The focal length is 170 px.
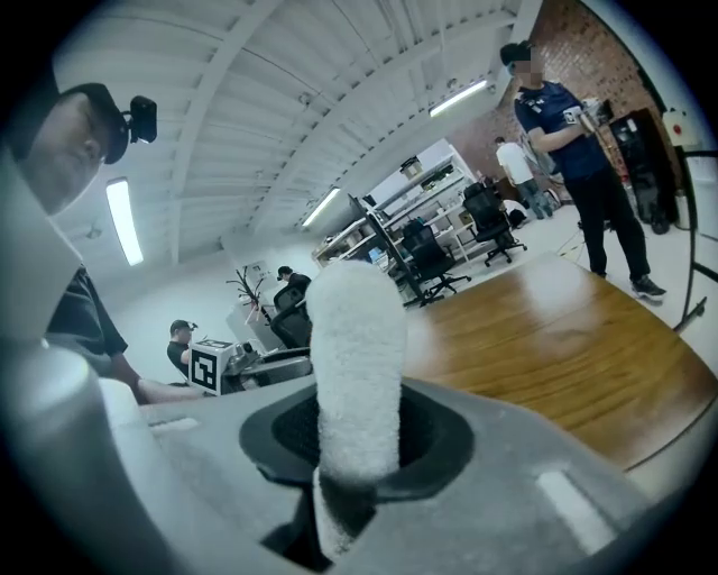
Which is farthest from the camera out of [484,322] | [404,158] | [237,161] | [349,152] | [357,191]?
[357,191]

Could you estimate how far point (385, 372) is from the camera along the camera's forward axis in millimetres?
69

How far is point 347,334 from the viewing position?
0.221 ft

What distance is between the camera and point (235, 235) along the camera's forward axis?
2.841 metres

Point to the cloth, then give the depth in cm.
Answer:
[358, 359], 6.7 cm

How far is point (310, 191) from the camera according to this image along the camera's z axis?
3.272 m

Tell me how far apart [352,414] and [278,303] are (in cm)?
121.7

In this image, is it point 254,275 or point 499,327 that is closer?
point 499,327

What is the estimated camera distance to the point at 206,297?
2146 millimetres

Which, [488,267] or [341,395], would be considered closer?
[341,395]

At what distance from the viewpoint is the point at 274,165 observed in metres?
2.024

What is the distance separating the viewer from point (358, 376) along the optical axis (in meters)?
0.067

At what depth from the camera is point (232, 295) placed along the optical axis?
97.42 inches

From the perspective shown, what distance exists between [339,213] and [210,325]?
12.570 feet

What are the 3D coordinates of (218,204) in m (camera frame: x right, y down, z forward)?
(-2.160, -1.258, 1.956)

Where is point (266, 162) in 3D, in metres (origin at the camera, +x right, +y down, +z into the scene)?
(-1.328, -1.768, 1.872)

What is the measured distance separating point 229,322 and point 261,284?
91.5 centimetres

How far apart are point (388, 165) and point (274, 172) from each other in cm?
263.1
